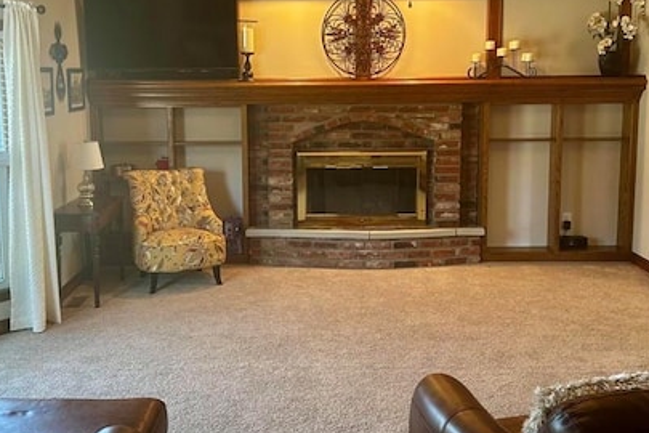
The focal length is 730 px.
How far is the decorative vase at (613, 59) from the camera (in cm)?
626.6
